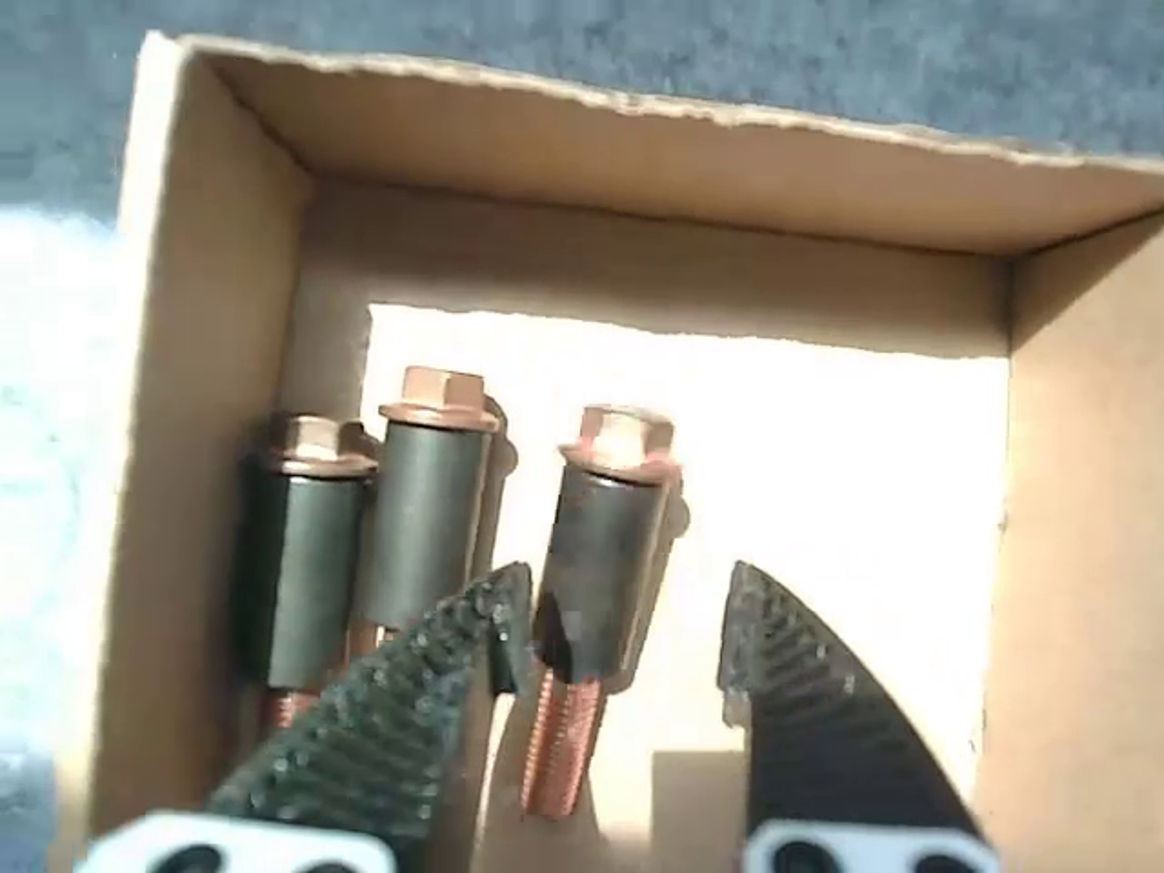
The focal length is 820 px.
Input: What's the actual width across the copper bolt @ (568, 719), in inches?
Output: approximately 0.5 in
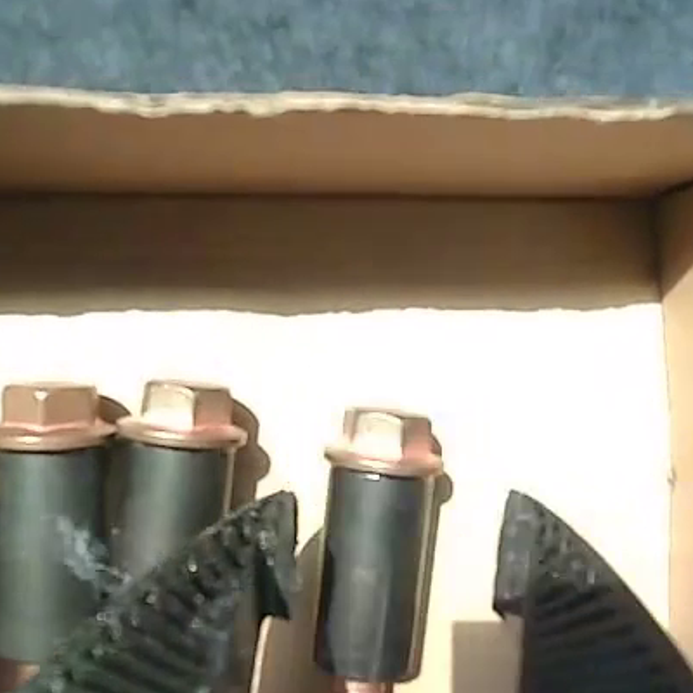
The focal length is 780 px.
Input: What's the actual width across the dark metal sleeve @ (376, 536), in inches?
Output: approximately 0.7 in
